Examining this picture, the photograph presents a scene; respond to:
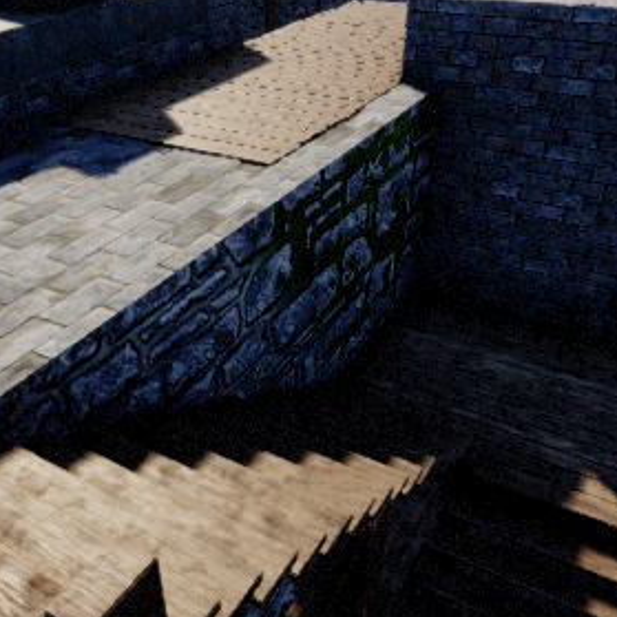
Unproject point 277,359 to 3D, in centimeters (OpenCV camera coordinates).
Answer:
(-34, 52, 699)

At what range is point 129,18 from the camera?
8811mm

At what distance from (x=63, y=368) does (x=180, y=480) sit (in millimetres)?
1009

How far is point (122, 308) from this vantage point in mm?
4671

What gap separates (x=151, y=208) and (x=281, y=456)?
2.43 metres

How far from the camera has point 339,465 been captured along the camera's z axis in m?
5.05

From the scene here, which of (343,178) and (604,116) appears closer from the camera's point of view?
(343,178)

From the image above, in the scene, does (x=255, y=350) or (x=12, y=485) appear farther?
(x=255, y=350)

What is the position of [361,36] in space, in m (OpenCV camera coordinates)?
(0.76, -4.22, 11.41)

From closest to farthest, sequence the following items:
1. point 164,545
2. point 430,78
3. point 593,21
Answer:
point 164,545 < point 593,21 < point 430,78

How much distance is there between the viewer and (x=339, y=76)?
31.0 feet

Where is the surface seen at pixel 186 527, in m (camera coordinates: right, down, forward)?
(-0.65, 1.15, 3.60)

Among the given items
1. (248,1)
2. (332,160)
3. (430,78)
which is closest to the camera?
(332,160)

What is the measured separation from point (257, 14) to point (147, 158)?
64.9ft

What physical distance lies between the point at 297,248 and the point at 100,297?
2.40 m

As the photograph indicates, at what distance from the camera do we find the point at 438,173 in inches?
377

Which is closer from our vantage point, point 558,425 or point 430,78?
point 558,425

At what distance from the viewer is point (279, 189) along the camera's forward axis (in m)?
6.39

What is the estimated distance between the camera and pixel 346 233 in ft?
25.2

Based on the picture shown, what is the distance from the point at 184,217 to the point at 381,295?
156 inches

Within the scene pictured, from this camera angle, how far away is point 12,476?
359 cm

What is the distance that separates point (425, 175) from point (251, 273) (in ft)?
14.0

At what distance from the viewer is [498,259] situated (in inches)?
383
